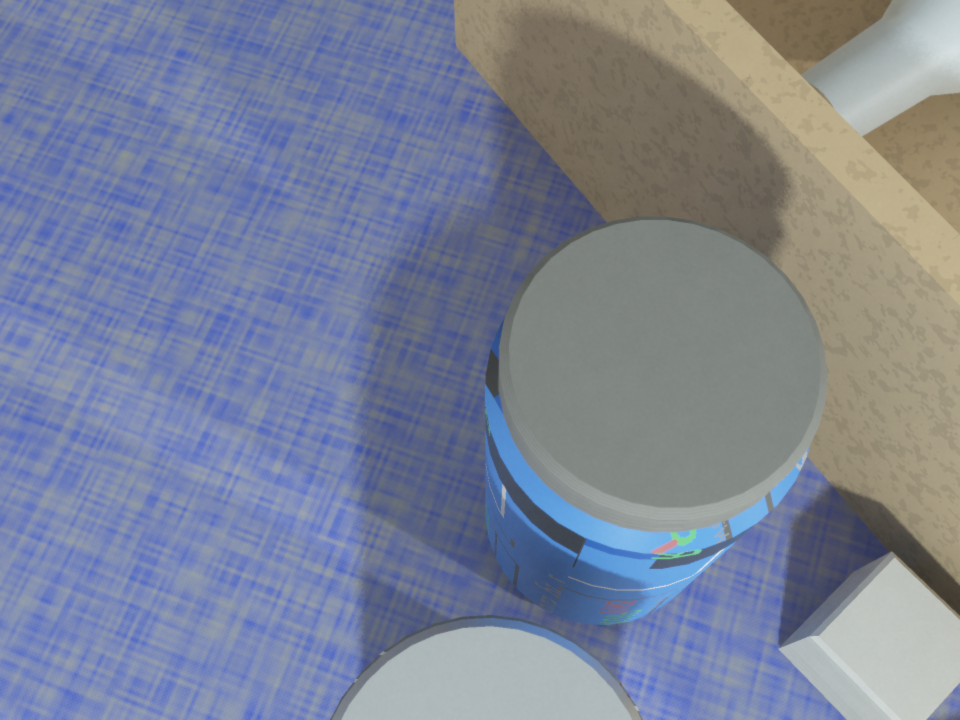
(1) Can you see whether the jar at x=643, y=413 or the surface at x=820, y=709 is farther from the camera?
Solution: the surface at x=820, y=709
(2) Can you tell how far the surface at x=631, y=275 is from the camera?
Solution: roughly 8.3 in
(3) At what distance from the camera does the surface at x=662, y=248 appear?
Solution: roughly 8.4 in
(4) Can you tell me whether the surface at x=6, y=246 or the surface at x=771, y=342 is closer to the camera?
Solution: the surface at x=771, y=342
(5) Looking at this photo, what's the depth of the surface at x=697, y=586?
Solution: roughly 12.9 in
